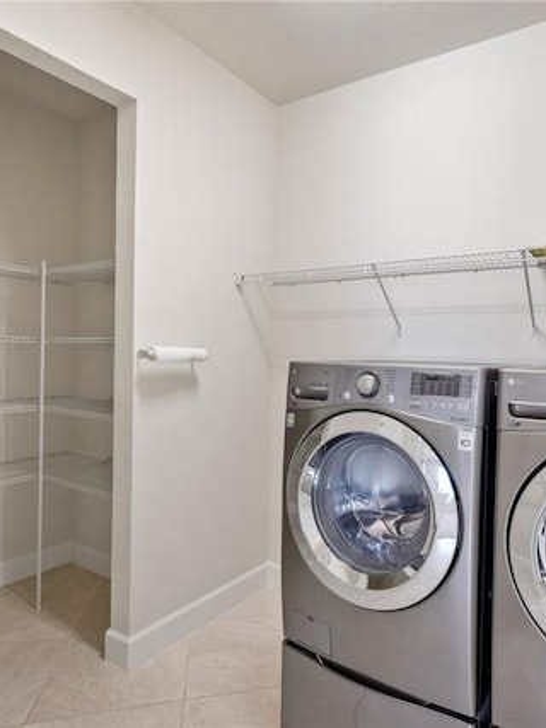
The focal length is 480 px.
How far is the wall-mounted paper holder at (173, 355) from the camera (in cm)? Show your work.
Edges: (137, 353), (208, 355)
Actual size ≈ 26.5 cm
Size in pixels = √((208 − 137)² + (355 − 353)²) = 71 px
Distance from the camera = focal length × actual size / size in pixels = 480 × 26.5 / 71 = 179.2 cm
